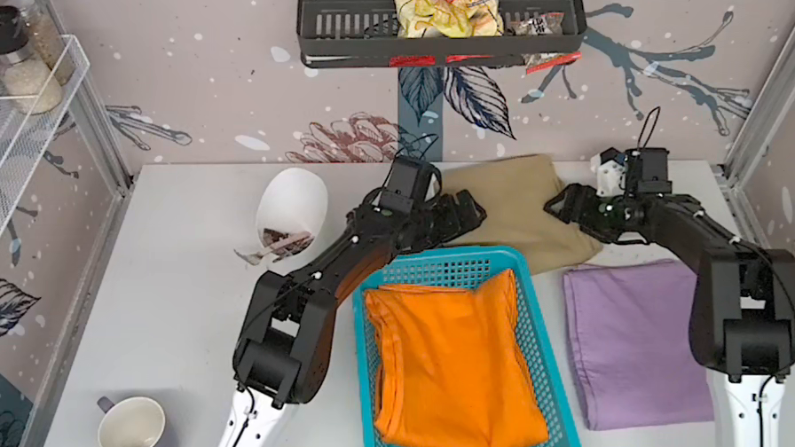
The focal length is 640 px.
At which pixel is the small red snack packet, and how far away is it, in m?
(566, 58), 0.918 m
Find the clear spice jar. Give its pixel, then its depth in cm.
(48, 40), 87.1 cm
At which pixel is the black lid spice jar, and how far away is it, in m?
(31, 89), 0.844 m
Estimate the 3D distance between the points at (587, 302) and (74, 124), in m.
0.920
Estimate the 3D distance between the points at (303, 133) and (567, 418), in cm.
70.6
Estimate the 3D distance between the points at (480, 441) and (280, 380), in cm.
32.2
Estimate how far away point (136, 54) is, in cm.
109.5
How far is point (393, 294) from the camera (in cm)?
97.6
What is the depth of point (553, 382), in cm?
85.1
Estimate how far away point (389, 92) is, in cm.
116.5
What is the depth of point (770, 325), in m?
0.674
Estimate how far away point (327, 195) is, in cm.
97.8
